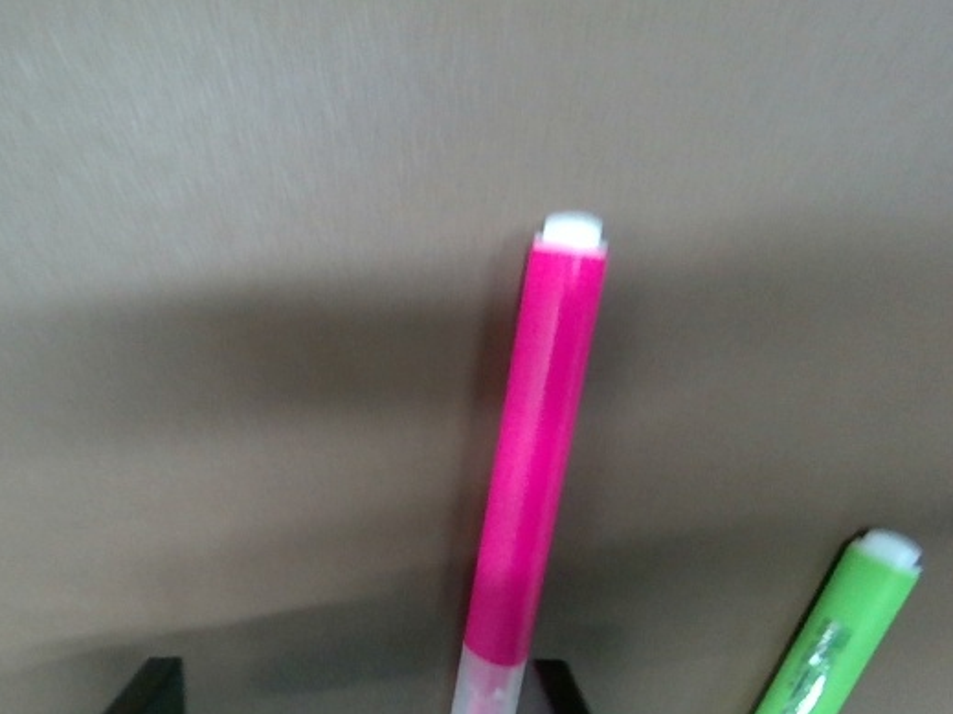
- Would the jaws have to travel up or down in the wrist-cam image to be aimed directly at the lime-green marker at (867, 588)?
A. down
B. up
- B. up
- How far is the pink marker at (570, 254) from my fingertips?
A. 11 centimetres
B. 20 centimetres
C. 6 centimetres
- A. 11 centimetres
- Does the lime-green marker at (867, 588) appear on the right-hand side relative to the gripper?
A. No
B. Yes
- B. Yes
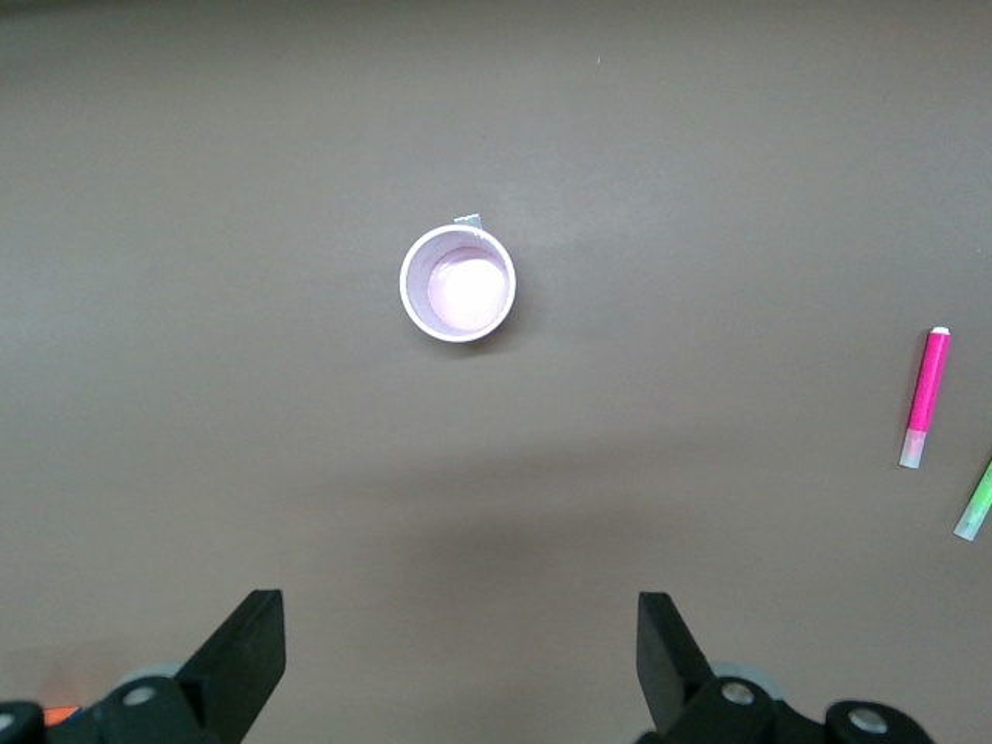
- Would the jaws have to travel up or down in the wrist-cam image to be aimed directly at the cup at (456, 275)?
A. down
B. up
- B. up
- Does the cup at (456, 275) appear on the right-hand side relative to the gripper?
A. Yes
B. No
- B. No
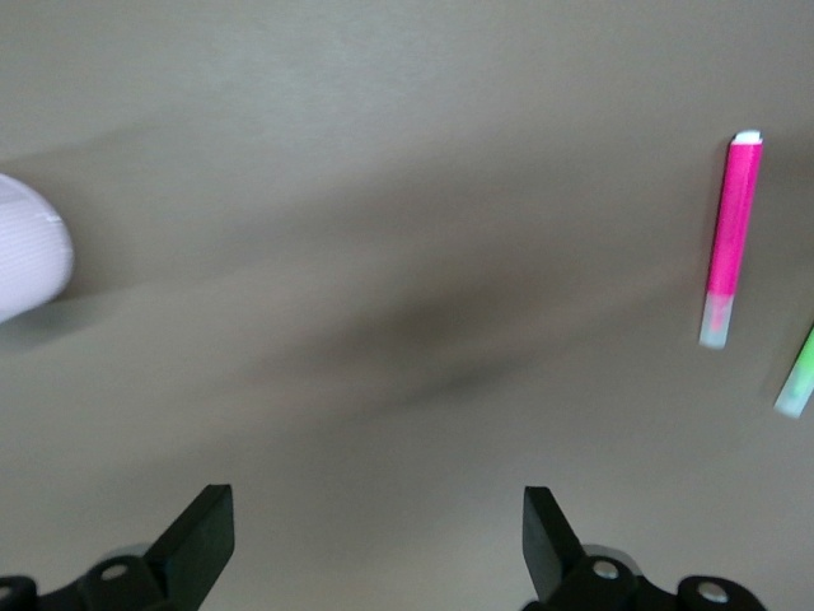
- Would the jaws have to travel up or down in the wrist-cam image to be aimed directly at the pink marker at (747, 145)?
A. down
B. up
- B. up
- Does the pink marker at (747, 145) appear on the right-hand side relative to the gripper?
A. Yes
B. No
- A. Yes
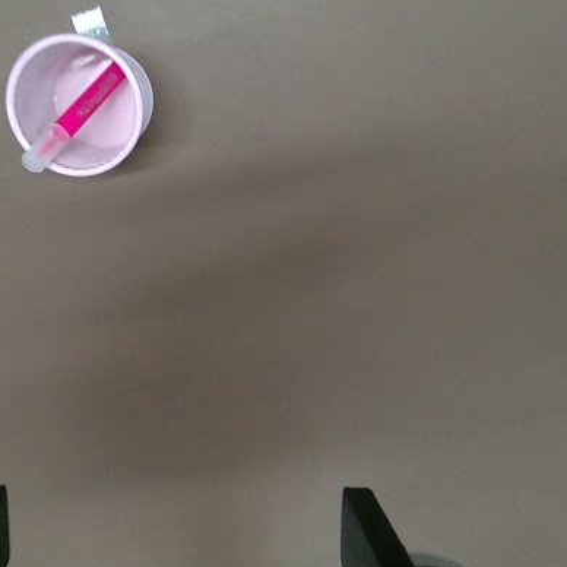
- Would the jaws have to travel up or down in the wrist-cam image to be aimed directly at the cup at (54, 70)?
A. down
B. up
- B. up
- Does the cup at (54, 70) appear on the right-hand side relative to the gripper?
A. Yes
B. No
- B. No
